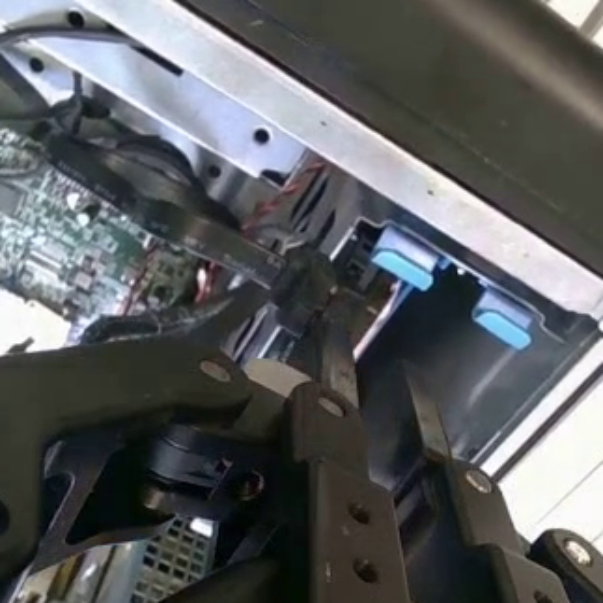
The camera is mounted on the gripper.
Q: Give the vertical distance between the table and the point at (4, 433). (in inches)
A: 10.1
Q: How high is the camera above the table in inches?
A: 12.6
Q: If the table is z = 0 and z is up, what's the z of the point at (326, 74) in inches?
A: 6.1
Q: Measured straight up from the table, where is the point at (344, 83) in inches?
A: 6.1
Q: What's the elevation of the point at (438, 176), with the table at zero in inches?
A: 6.1
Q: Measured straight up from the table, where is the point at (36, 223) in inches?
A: 0.0
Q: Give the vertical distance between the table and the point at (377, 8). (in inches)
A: 6.1
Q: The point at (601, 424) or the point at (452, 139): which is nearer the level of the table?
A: point at (601, 424)
